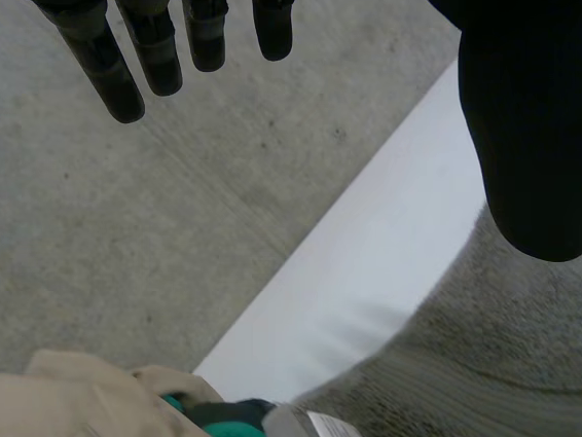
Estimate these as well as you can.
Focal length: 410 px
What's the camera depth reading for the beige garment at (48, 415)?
9.0 in.
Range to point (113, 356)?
21.9 in.
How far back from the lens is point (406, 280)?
13.4 in.
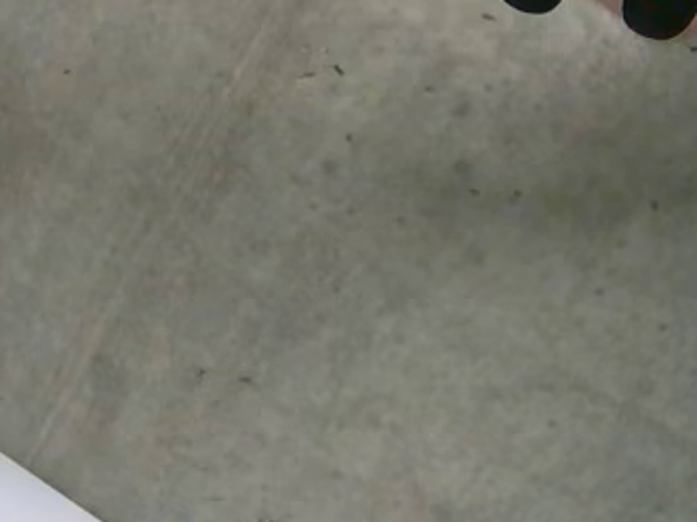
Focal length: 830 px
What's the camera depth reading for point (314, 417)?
26.3 in.
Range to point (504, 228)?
25.7 in.
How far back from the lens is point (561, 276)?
25.4 in.
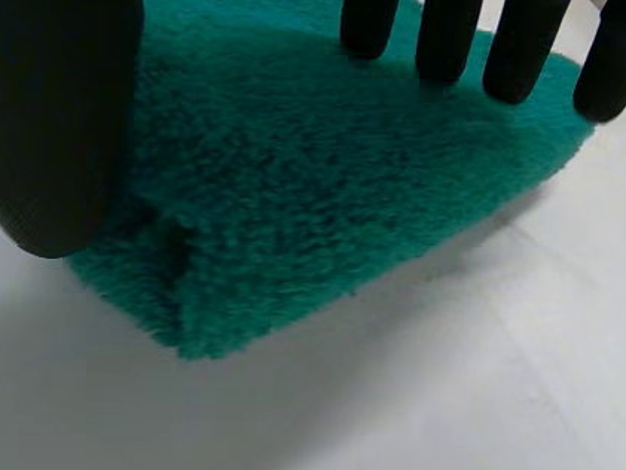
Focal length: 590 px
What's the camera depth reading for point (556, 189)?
10.7 in.
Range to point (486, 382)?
6.7 in.
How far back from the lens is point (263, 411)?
5.3 in.
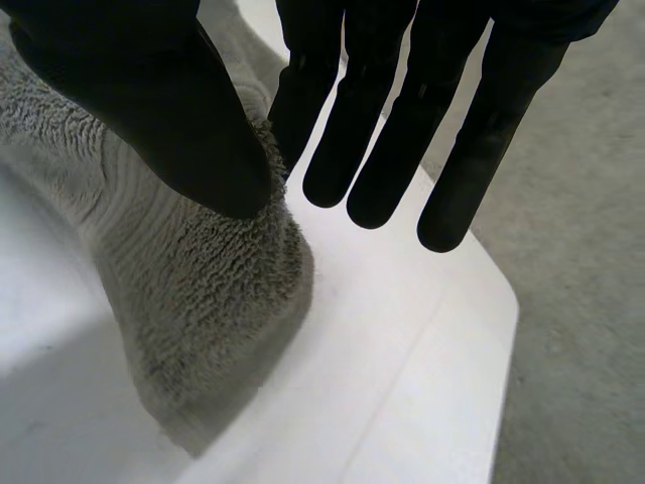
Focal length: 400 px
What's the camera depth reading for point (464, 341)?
17.2 in.
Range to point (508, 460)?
29.9 in.
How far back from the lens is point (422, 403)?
13.2 in.
